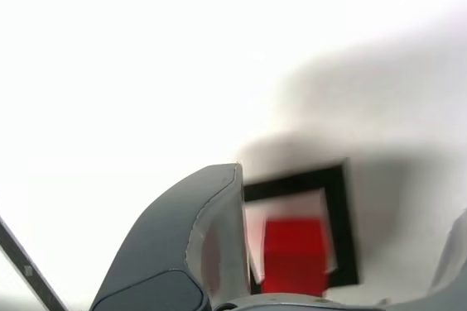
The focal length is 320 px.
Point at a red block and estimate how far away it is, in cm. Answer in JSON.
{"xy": [296, 246], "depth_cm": 20.0}
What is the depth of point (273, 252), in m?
0.197
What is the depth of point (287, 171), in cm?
21.6
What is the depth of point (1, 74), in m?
0.204
